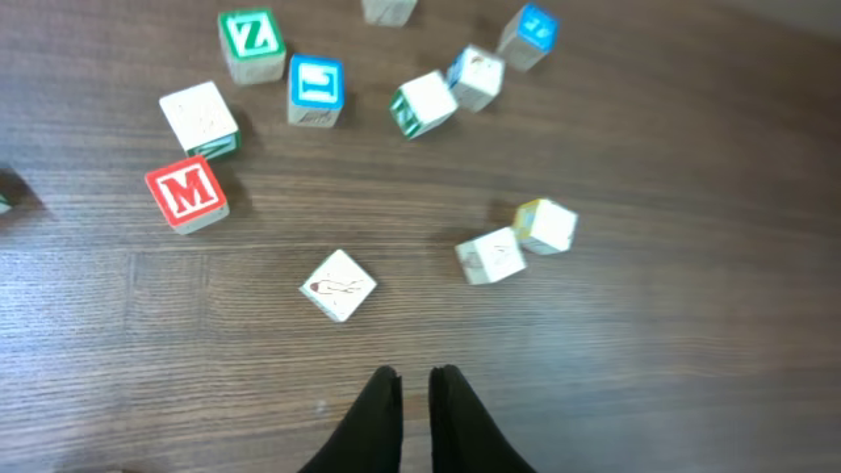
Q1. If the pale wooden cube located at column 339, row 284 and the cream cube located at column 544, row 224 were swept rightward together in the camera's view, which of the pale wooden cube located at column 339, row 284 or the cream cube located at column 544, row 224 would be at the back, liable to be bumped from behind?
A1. The pale wooden cube

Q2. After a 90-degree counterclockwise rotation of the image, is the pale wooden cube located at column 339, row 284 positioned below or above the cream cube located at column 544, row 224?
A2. Below

